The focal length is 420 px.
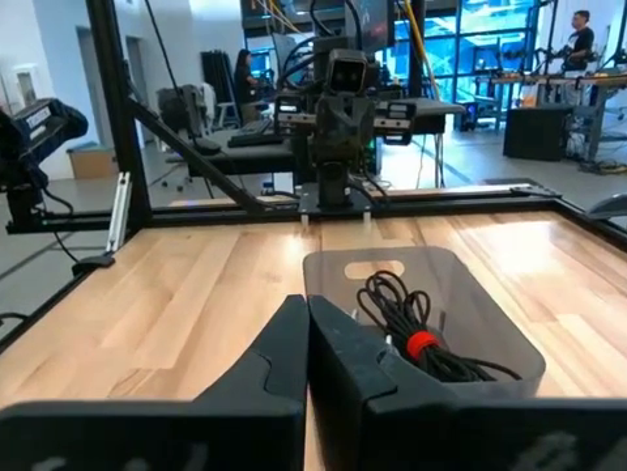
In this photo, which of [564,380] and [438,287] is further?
[438,287]

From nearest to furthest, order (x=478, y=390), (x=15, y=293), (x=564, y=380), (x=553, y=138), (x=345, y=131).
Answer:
(x=478, y=390) < (x=564, y=380) < (x=345, y=131) < (x=15, y=293) < (x=553, y=138)

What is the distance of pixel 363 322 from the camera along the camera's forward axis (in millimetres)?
398

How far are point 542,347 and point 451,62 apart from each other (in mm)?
4931

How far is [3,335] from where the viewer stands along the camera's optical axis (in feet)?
1.37

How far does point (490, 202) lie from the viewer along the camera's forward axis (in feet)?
2.51

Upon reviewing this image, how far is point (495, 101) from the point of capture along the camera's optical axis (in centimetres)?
483.4

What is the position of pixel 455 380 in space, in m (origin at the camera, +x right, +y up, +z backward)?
(0.092, -0.095, -0.289)

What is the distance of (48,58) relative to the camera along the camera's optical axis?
411.1 cm

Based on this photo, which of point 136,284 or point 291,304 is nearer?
point 291,304

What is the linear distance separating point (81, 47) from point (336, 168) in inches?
201.19

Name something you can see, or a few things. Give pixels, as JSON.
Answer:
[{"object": "red band", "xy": [419, 344]}]

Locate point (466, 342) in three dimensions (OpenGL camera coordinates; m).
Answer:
(0.123, -0.086, -0.357)

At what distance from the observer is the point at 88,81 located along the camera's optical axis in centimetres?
472.0

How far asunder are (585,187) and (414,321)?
3910mm

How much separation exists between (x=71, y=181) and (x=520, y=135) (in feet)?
15.98

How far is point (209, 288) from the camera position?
0.53m

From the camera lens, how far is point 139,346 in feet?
1.35
